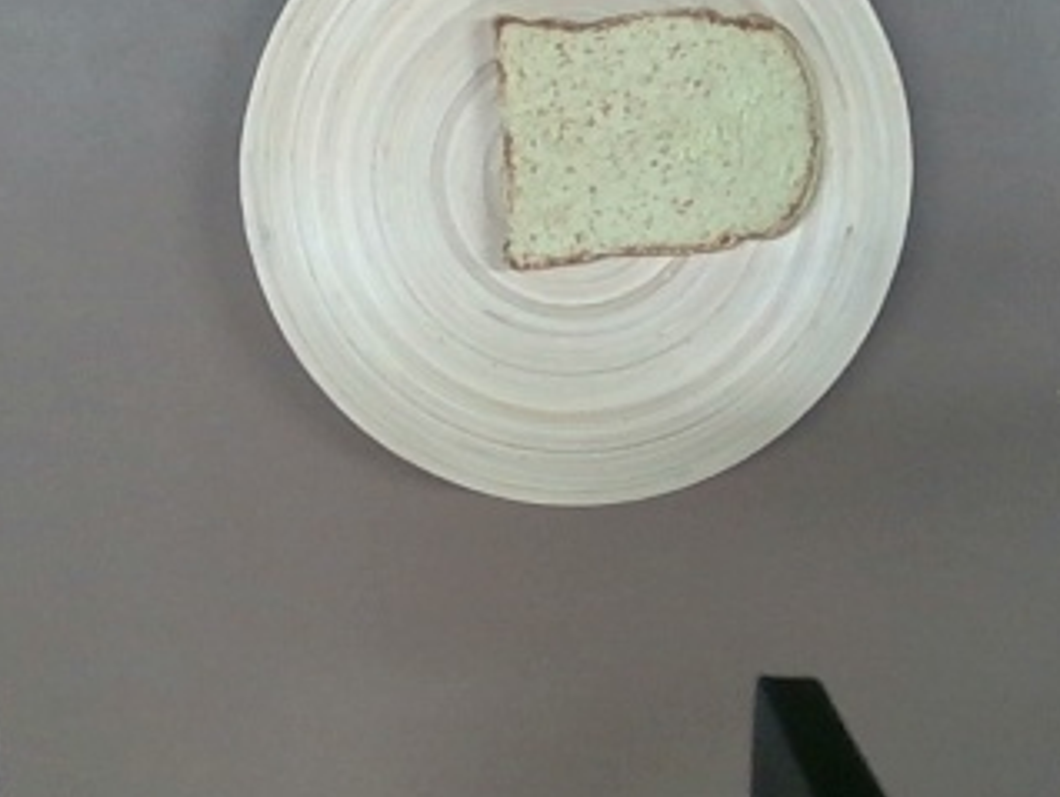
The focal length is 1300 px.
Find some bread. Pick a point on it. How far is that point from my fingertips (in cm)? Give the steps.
Where the fingertips would meet: at (373, 753), depth ≈ 16.4 cm
Bread: at (661, 131), depth ≈ 58.9 cm
Forward = object depth - fingertip depth = 58.9 - 16.4 = 42.5 cm
Right of the fingertips ≈ 10.5 cm
Down from the fingertips ≈ -12.3 cm
Distance = sqrt(forward^2 + right^2 + down^2) = sqrt(42.5^2 + 10.5^2 + (-12.3)^2) = 45.5 cm
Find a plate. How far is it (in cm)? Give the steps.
Position in the image: (611, 381)
Edges: (241, 171), (908, 171)
Size in the image = 908 - 241 = 667 px
Physical size ≈ 30.4 cm
Distance from the camera = focal length * physical size / size in the image = 1300 * 30.4 / 667 = 59.3 cm
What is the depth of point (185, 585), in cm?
65.2
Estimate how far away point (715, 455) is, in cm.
60.6
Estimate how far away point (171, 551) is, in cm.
65.0
